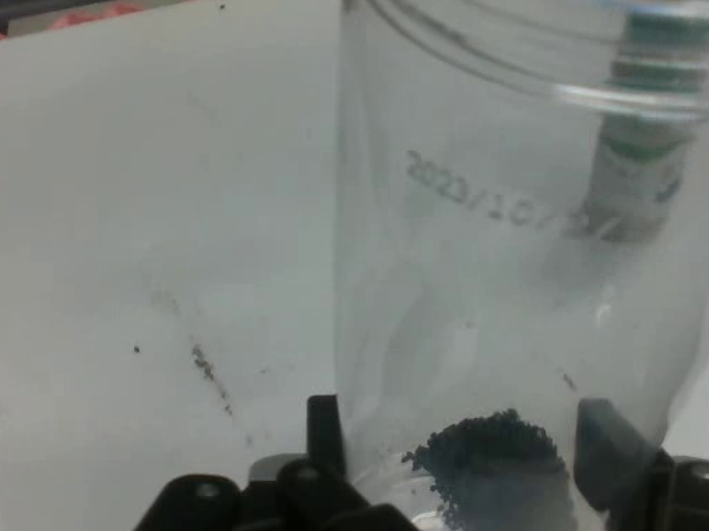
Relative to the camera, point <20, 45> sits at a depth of 51.8cm.
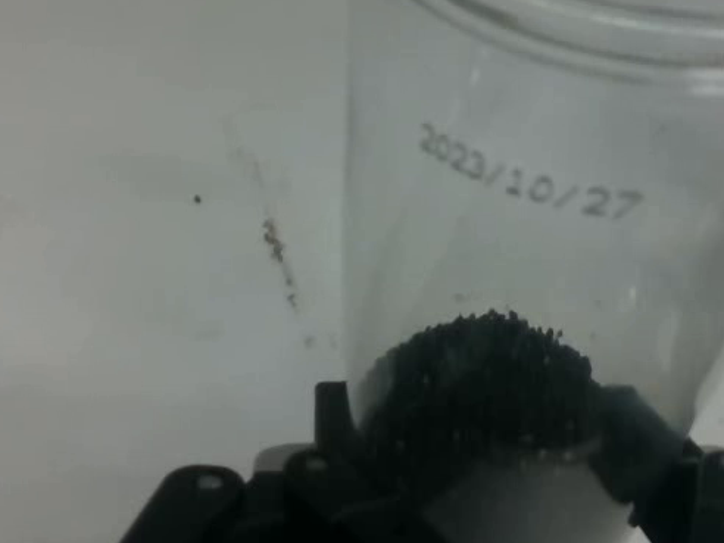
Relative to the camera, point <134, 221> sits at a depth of 29.3cm.
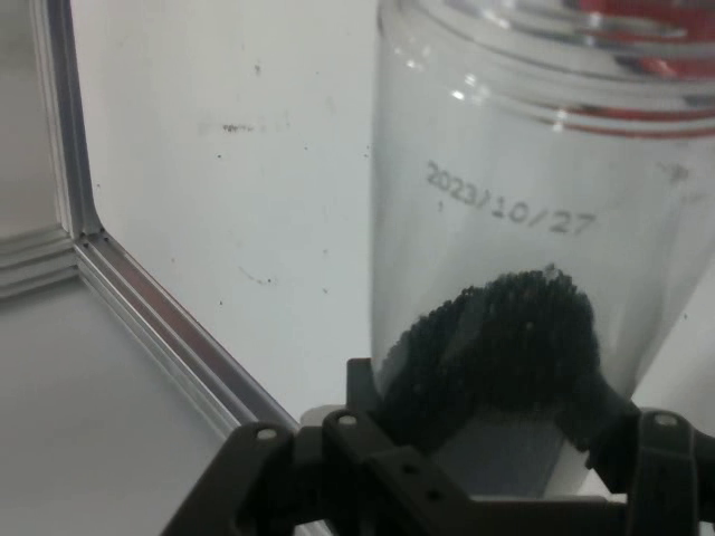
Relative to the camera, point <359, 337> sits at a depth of 44.3cm.
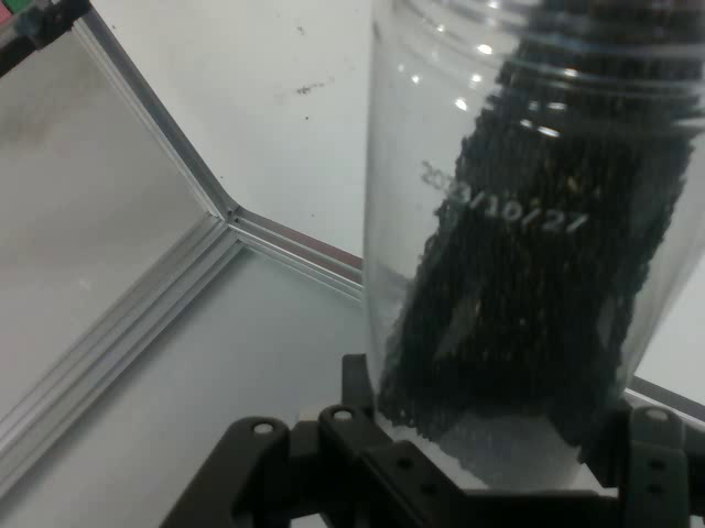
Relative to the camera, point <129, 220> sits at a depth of 127.3cm.
